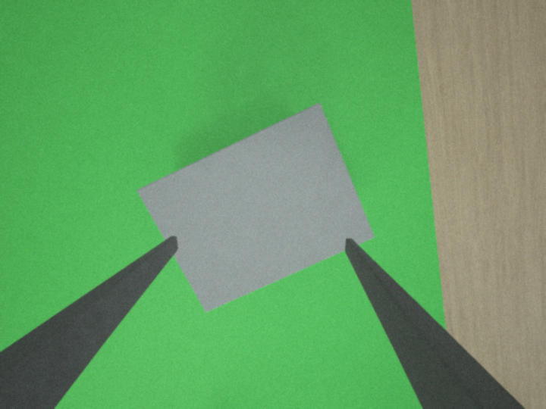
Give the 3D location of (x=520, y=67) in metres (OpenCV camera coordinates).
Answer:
(0.926, -0.512, 0.946)

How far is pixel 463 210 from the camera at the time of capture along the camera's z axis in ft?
3.394

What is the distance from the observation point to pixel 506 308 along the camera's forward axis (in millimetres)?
1115

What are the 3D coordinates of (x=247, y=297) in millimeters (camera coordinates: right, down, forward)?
(-34, 124, 337)

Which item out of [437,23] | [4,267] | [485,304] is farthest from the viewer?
[485,304]

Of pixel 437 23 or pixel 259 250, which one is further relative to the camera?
pixel 437 23

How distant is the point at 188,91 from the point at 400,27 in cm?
25.2

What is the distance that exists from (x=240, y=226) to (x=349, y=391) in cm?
32.3

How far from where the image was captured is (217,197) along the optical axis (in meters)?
0.216

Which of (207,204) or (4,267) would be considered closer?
(207,204)

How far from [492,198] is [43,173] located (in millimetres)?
1375

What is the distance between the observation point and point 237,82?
0.957ft

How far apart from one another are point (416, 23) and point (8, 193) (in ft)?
3.990

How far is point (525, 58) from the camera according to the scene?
3.086ft

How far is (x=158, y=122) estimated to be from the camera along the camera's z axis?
0.297 metres

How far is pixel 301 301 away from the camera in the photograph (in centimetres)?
34.0

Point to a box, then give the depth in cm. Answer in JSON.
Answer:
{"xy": [259, 208], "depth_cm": 21.9}

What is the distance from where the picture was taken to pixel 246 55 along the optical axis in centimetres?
28.7
